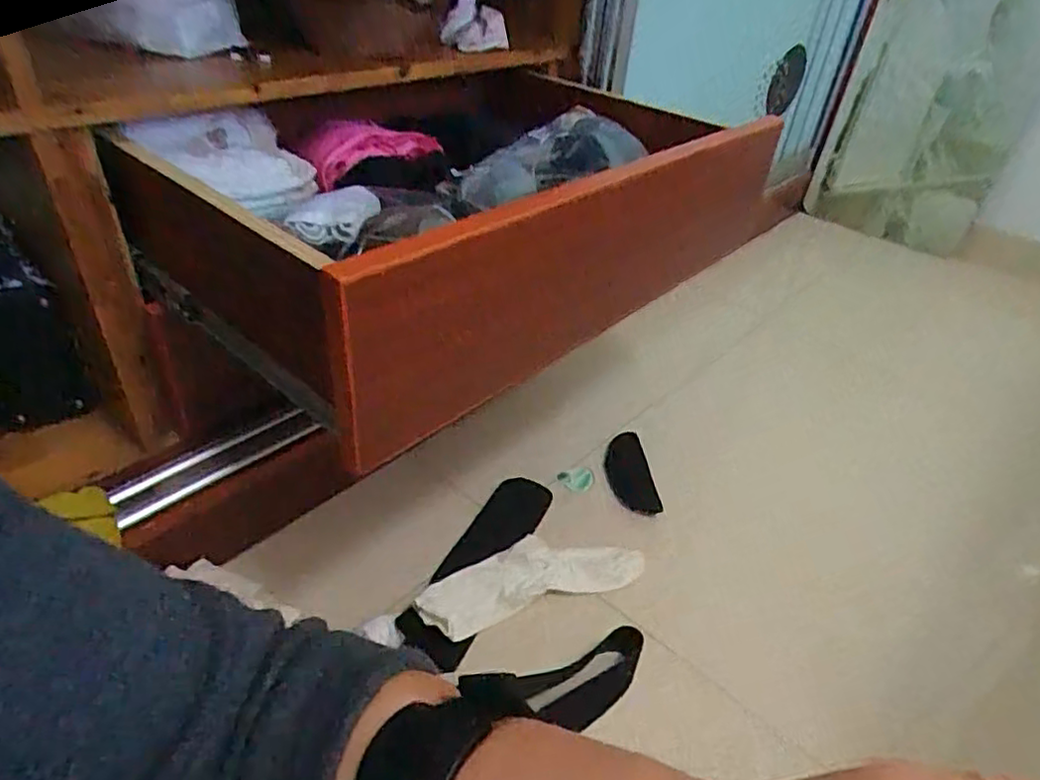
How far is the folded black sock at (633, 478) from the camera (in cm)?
96.4
